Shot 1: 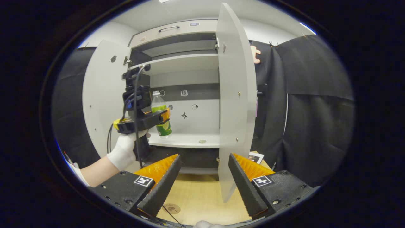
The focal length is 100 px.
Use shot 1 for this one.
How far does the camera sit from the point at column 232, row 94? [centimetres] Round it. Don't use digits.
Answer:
Twenty-four centimetres.
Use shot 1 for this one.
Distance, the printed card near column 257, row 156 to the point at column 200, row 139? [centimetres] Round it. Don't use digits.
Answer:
Forty-eight centimetres.
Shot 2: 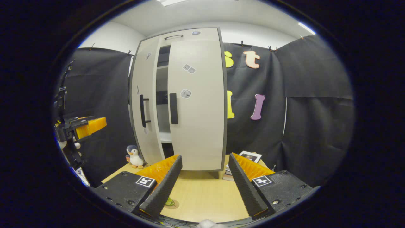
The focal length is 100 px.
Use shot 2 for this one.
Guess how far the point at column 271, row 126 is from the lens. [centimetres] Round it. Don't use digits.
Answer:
Ninety-three centimetres.
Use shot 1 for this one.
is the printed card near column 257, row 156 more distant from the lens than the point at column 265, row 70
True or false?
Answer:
False.
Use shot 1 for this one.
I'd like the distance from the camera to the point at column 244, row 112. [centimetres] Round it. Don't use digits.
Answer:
Sixteen centimetres.
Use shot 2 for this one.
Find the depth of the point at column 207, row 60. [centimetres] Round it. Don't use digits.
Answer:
Forty centimetres.
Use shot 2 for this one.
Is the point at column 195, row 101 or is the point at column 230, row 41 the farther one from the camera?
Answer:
The point at column 230, row 41.
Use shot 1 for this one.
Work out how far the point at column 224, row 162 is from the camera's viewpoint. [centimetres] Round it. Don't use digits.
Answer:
Thirty-three centimetres.
